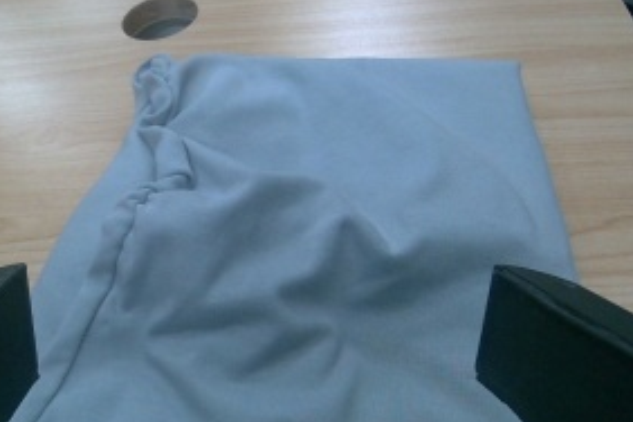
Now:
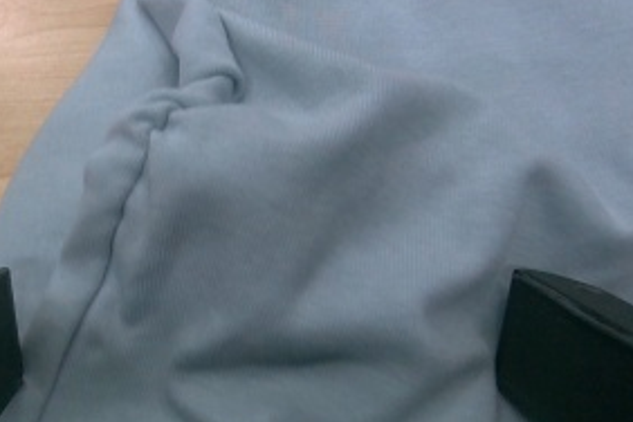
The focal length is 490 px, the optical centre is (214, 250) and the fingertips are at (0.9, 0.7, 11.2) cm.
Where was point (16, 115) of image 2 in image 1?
[62, 198]
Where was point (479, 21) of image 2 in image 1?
[340, 138]
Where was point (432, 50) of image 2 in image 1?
[316, 155]
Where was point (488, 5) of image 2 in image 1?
[346, 128]
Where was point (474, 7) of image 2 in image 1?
[338, 130]
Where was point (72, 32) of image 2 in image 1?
[100, 144]
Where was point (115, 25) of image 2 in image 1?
[124, 145]
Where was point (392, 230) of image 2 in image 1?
[264, 253]
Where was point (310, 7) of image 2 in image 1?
[240, 133]
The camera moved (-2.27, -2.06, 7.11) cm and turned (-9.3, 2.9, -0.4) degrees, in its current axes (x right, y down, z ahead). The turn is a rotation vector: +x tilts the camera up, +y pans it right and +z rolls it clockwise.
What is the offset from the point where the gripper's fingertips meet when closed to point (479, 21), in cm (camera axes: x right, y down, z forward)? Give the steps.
Same point in image 1: (340, 138)
Lens distortion: small
With the camera's turn undone = (340, 138) rotated by (9.3, -2.9, 0.4) degrees = (321, 53)
Disparity in x = 321 - 479 = -158 px
Pixels from centre = 321 - 214 = 107 px
Depth = (focal length · move right - pixels from centre · move ahead) / disparity = (490 · (-2.27) - 107 · 7.11) / (-158) = (-1112.3 - 760.77) / (-158) = -1873.07 / (-158) = 11.9 cm
Right of the camera = (x - centre x) · depth / focal length = (479 - 214) · 11.9 / 490 = 6.4 cm
Down from the camera = (y - centre y) · depth / focal length = (21 - 250) · 11.9 / 490 = -5.6 cm
Offset = (right, down, depth) - fingertips = (6.4, -5.6, 11.9) - (0.9, 0.7, 11.2) = (5.5, -6.3, 0.7) cm
Between the fingers? no
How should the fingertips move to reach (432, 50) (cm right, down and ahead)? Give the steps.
Same point in image 1: (316, 155)
Lens distortion: small
With the camera's turn undone = (316, 155) rotated by (9.3, -2.9, 0.4) degrees = (295, 71)
Disparity in x = 295 - 432 = -137 px
Pixels from centre = 295 - 214 = 81 px
Depth = (focal length · move right - pixels from centre · move ahead) / disparity = (490 · (-2.27) - 81 · 7.11) / (-137) = (-1112.3 - 575.91) / (-137) = -1688.21 / (-137) = 12.3 cm
Right of the camera = (x - centre x) · depth / focal length = (432 - 214) · 12.3 / 490 = 5.5 cm
Down from the camera = (y - centre y) · depth / focal length = (50 - 250) · 12.3 / 490 = -5.0 cm
Offset = (right, down, depth) - fingertips = (5.5, -5.0, 12.3) - (0.9, 0.7, 11.2) = (4.6, -5.7, 1.1) cm
Between the fingers? no
